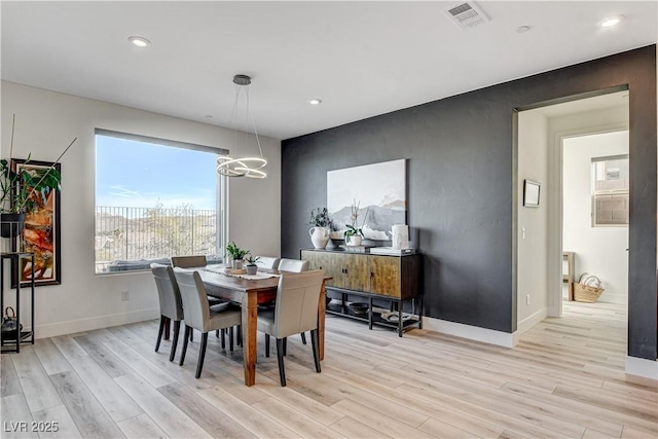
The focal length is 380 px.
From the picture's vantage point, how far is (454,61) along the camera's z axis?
3.38 meters

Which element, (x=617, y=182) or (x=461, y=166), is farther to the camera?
(x=617, y=182)

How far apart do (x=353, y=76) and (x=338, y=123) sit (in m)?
1.78

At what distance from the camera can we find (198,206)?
216 inches

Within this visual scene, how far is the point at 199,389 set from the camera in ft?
9.32

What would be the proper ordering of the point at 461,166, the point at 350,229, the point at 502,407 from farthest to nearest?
the point at 350,229
the point at 461,166
the point at 502,407

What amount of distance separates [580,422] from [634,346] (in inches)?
47.7

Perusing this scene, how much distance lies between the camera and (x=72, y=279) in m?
4.29

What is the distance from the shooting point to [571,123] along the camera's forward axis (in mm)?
4926

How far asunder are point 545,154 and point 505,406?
3.66m

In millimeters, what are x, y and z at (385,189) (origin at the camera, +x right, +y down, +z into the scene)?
(738, -393, 4957)

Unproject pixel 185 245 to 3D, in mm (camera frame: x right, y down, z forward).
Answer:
(-2037, 365, 5344)

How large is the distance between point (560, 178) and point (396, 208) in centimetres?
229

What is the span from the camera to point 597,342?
3992 millimetres

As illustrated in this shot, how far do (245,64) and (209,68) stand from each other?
14.6 inches

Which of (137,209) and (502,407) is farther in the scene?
(137,209)

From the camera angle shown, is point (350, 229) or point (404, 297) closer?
point (404, 297)

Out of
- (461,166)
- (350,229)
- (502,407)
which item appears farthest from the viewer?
(350,229)

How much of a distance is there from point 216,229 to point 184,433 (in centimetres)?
371

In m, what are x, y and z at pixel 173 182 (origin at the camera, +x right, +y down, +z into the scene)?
(-2.18, -0.52, 5.26)

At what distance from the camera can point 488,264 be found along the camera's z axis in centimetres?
398

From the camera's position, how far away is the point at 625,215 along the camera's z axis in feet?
19.2

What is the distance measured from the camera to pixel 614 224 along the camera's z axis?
6000 mm
